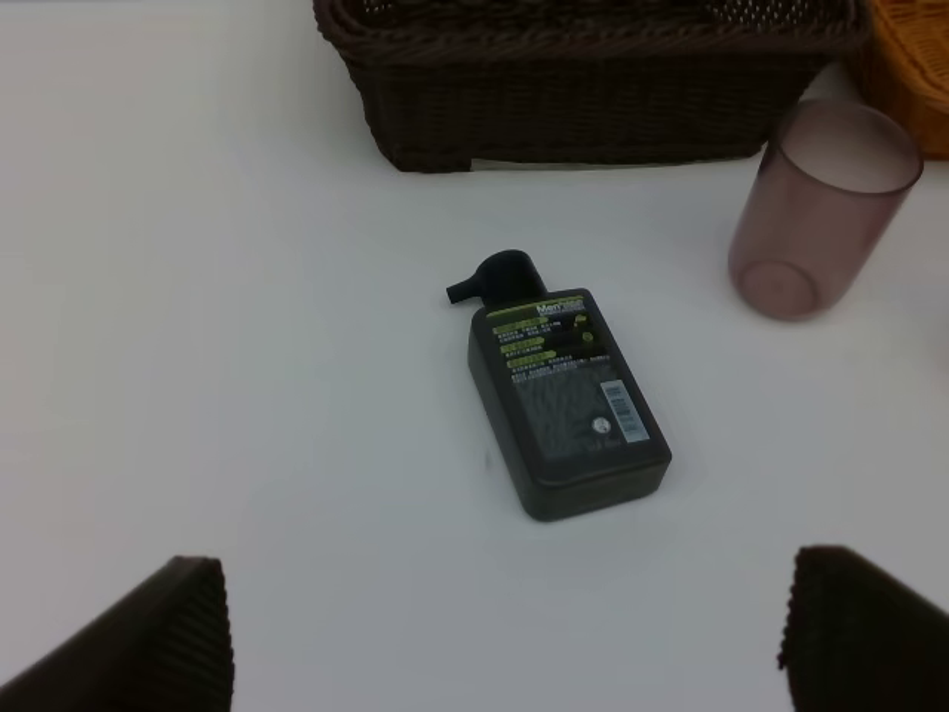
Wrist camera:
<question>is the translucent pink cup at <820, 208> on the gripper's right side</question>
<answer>yes</answer>
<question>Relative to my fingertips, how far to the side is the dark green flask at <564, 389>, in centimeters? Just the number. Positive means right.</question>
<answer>+3.5</answer>
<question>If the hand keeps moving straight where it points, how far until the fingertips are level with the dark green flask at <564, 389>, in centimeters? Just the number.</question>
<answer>26.0</answer>
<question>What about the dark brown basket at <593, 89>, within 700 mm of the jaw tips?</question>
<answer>yes</answer>
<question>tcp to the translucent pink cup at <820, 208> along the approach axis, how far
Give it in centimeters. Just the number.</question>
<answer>30.2</answer>
